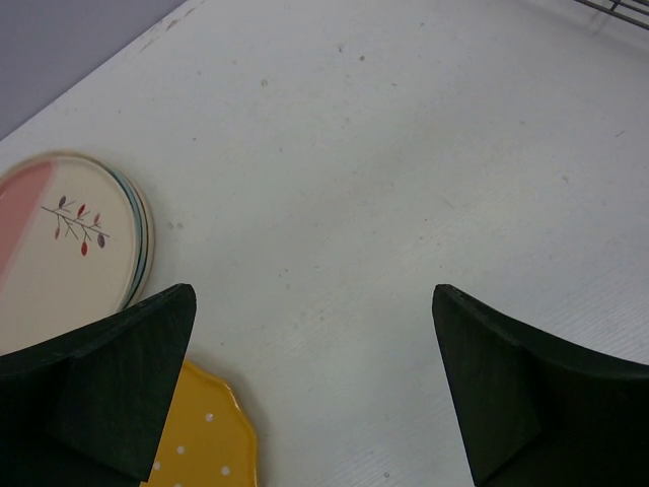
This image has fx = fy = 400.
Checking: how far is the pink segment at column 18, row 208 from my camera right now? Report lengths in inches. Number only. 16.1
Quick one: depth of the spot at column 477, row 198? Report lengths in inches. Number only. 14.3
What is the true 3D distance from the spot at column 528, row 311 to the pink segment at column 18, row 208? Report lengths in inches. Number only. 20.1
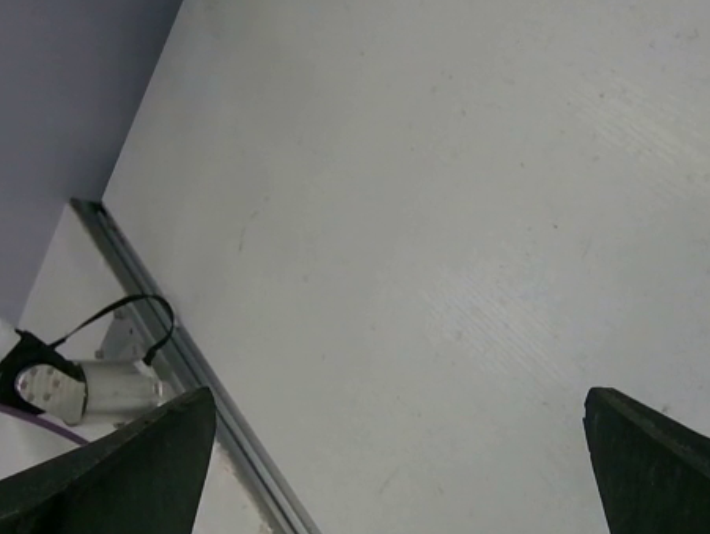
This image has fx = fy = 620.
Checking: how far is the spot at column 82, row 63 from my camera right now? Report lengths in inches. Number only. 28.9
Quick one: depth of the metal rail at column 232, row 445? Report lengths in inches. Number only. 22.5
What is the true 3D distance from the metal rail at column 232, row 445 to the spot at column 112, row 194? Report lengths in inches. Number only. 14.3
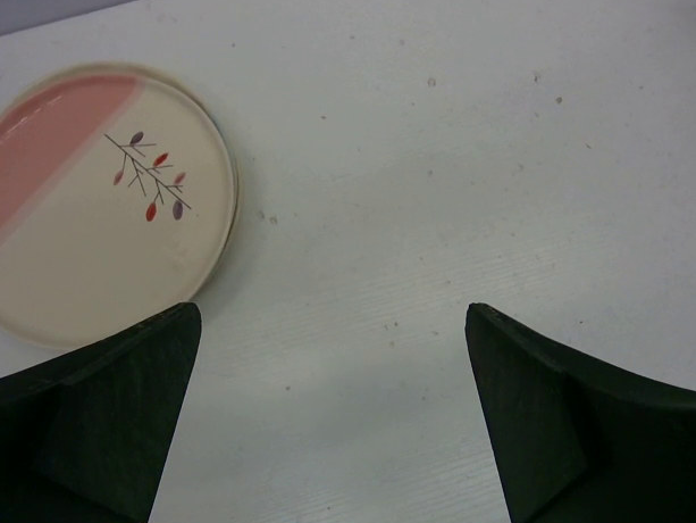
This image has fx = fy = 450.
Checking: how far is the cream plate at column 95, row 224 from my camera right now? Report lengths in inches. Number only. 12.8
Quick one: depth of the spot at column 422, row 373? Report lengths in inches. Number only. 13.0
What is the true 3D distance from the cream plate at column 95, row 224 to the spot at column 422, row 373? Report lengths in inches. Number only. 10.5
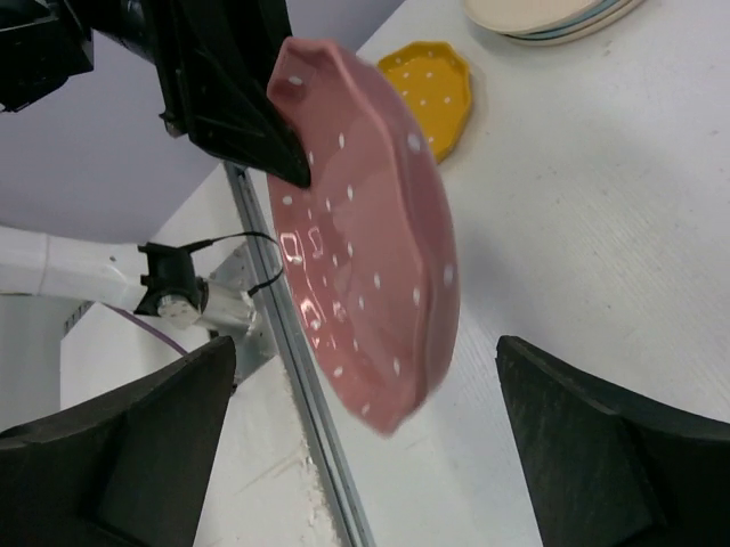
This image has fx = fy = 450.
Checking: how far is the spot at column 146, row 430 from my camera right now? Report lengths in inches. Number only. 3.6
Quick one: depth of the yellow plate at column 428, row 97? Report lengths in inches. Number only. 21.2
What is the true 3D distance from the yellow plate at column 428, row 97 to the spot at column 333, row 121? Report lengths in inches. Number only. 14.2
